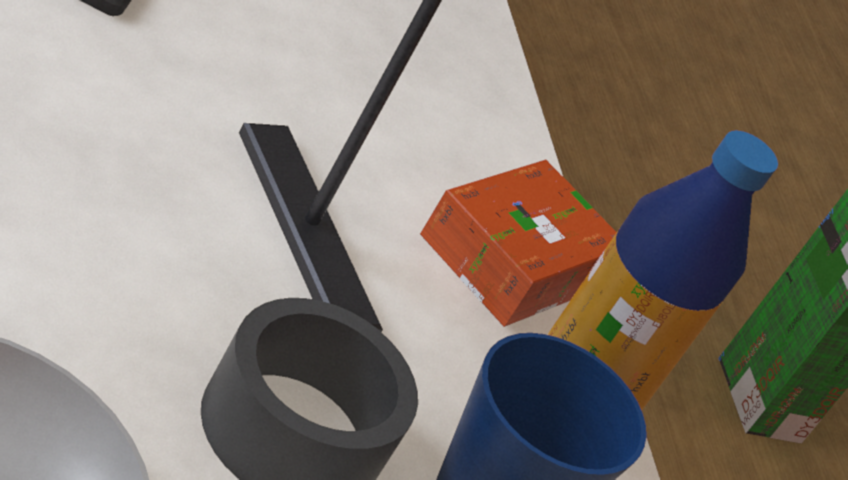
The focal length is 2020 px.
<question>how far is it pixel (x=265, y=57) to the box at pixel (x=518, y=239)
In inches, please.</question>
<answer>8.2 inches</answer>
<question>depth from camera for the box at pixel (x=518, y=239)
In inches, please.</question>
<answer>45.6 inches</answer>
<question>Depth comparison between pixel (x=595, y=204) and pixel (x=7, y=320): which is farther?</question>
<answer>pixel (x=595, y=204)</answer>
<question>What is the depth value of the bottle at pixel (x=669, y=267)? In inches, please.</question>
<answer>40.1 inches</answer>
